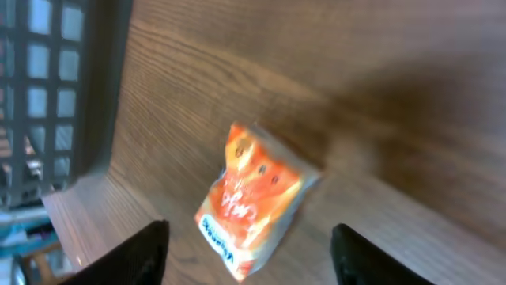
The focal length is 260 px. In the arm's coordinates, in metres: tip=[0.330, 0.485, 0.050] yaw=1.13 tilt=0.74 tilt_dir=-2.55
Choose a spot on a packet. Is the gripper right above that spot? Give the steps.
Packet: pixel (253, 199)
Where the gripper would land: (318, 199)
Error right in the picture ≈ -0.022 m
Error up in the picture ≈ 0.003 m
Picture right, in the arm's axes = (cos(yaw), sin(yaw)) = (cos(1.13), sin(1.13)) = (0.427, 0.904)
Picture up, in the arm's axes = (-sin(yaw), cos(yaw)) = (-0.904, 0.427)
Move = error right · picture right + error up · picture up = -0.022 · (0.427, 0.904) + 0.003 · (-0.904, 0.427) = (-0.012, -0.019) m
Target = tip + move = (0.330, 0.485) + (-0.012, -0.019) = (0.318, 0.466) m
Length of the move = √((-0.012)² + (-0.019)²) = 0.022 m
Lined up (within 0.02 m)? 0.022 ≥ 0.02, so no
